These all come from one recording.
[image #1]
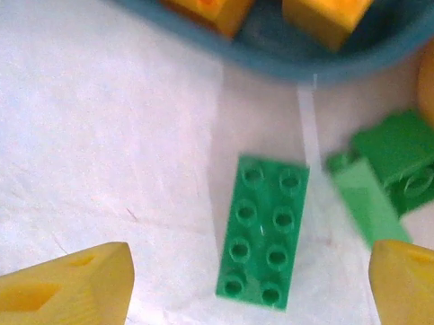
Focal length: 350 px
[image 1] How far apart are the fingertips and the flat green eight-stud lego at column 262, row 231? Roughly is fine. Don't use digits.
Six centimetres.

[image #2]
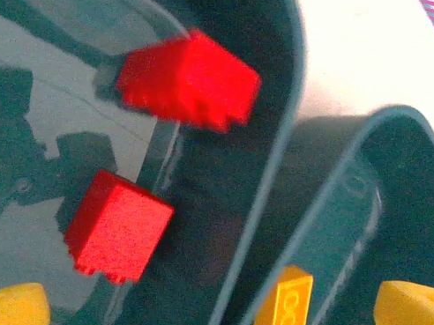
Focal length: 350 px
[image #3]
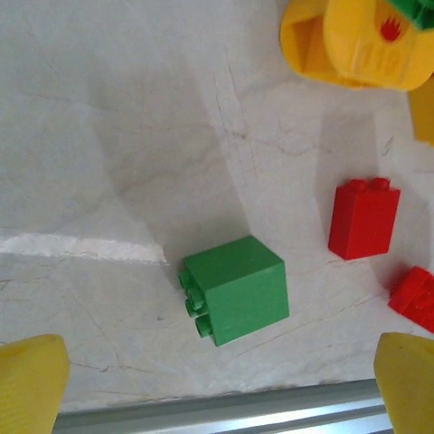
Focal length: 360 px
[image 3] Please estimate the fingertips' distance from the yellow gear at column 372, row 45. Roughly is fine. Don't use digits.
Thirteen centimetres.

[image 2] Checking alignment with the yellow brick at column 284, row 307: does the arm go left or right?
Right.

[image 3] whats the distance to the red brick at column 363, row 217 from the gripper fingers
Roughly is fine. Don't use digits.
Thirteen centimetres.

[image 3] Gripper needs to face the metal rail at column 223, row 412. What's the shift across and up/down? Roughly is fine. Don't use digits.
Right zero centimetres / down thirteen centimetres.

